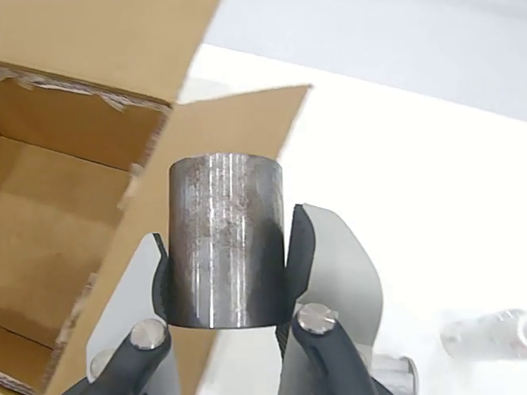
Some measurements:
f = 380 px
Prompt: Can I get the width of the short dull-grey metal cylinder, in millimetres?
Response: ~34 mm

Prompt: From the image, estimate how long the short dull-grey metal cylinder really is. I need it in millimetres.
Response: ~50 mm

